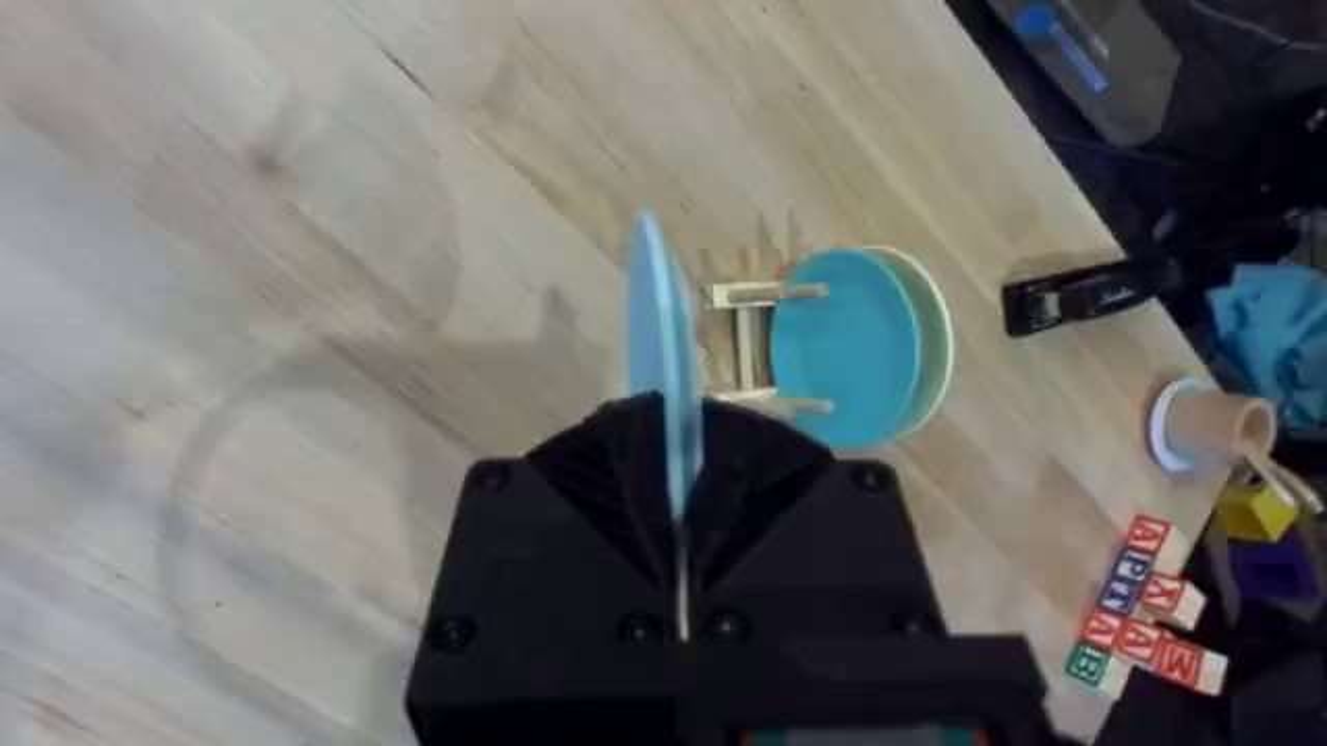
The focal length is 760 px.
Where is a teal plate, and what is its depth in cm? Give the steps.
Location: (844, 338)
Opposite edges: (845, 249), (845, 446)
Apparent size = 446 − 249 = 197 px
Actual size ≈ 11.2 cm
Distance from the camera = focal length × actual size ÷ apparent size = 760 × 11.2 ÷ 197 = 43.2 cm
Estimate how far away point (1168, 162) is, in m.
1.867
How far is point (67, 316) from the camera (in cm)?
33.7
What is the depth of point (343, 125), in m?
0.381
